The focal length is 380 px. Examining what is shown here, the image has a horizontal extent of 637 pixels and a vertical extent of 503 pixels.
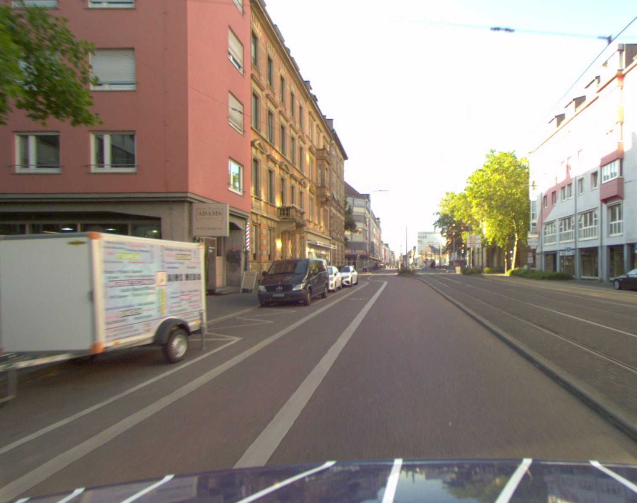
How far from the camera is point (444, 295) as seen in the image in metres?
22.3

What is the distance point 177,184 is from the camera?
15.3m

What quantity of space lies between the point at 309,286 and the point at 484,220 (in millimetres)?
47907

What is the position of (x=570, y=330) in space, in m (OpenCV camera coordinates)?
(6.94, 2.18, 9.28)

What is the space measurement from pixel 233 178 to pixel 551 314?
54.5 feet

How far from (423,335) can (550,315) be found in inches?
245

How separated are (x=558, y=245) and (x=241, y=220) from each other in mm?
32767

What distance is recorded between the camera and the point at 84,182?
52.7ft

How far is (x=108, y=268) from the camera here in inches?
232

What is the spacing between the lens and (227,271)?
20.9 m

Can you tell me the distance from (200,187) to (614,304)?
65.8 ft

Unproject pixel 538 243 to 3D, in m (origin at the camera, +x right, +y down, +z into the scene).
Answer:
(26.65, -1.02, 42.03)

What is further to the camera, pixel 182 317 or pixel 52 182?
pixel 52 182

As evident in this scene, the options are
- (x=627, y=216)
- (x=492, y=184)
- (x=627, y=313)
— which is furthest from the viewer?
(x=492, y=184)

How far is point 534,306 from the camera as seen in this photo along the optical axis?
15389mm

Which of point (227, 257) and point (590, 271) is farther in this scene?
point (590, 271)

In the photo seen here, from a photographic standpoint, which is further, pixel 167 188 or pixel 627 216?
pixel 627 216

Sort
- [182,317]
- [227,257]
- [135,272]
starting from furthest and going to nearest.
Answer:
[227,257] > [182,317] > [135,272]

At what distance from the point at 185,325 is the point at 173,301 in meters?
0.57

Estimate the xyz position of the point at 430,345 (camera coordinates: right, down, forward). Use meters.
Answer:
(2.64, 2.21, 8.54)

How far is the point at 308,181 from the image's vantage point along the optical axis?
113 feet

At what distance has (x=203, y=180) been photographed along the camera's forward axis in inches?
644

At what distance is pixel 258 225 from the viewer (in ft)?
74.9
